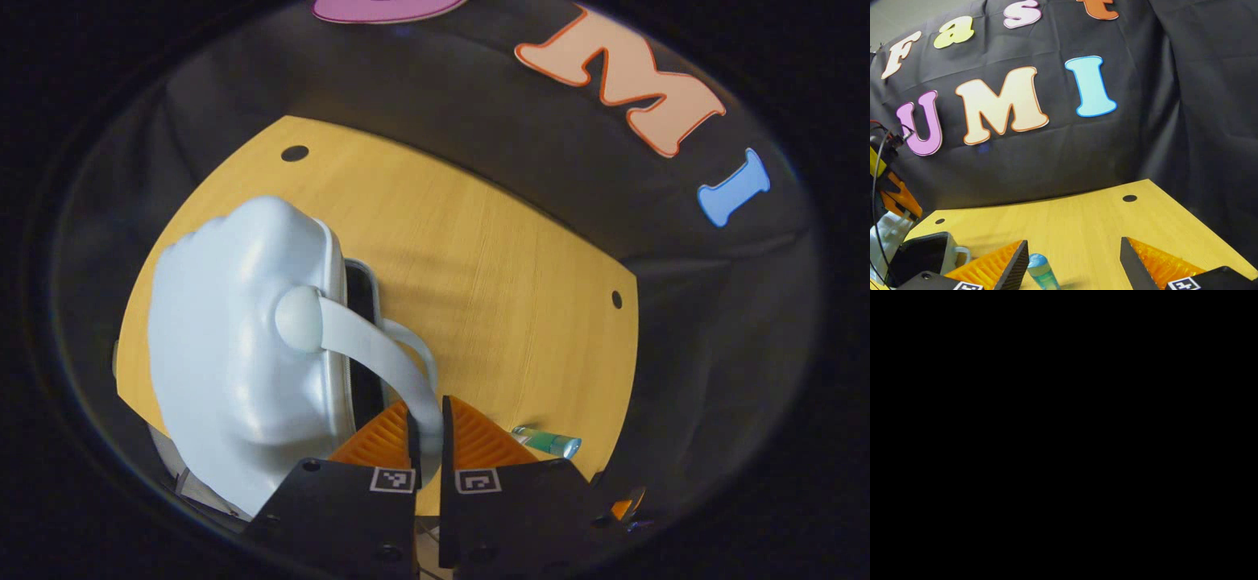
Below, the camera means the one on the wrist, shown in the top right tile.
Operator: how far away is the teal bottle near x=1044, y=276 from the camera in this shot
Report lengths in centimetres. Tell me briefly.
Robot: 23.8cm.
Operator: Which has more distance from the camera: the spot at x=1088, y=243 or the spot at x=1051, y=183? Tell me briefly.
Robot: I'd go with the spot at x=1051, y=183.
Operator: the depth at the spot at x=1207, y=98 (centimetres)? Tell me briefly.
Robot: Maybe 62.4cm.
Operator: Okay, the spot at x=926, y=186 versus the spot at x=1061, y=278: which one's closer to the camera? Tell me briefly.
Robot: The spot at x=1061, y=278, by the look of it.
